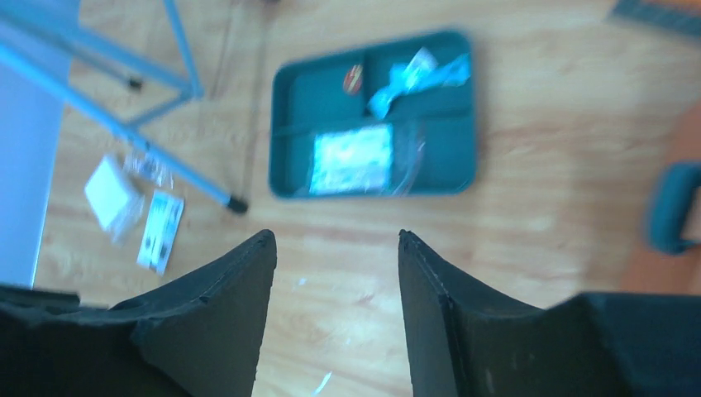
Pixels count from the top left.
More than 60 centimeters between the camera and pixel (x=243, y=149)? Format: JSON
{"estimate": false}
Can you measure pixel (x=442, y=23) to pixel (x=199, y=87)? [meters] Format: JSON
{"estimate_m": 0.29}
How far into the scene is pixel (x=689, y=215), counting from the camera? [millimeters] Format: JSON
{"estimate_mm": 165}
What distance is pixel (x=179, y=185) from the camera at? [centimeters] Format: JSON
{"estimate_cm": 48}
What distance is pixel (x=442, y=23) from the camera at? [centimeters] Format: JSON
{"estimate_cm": 36}
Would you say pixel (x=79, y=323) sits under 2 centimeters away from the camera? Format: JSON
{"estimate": false}
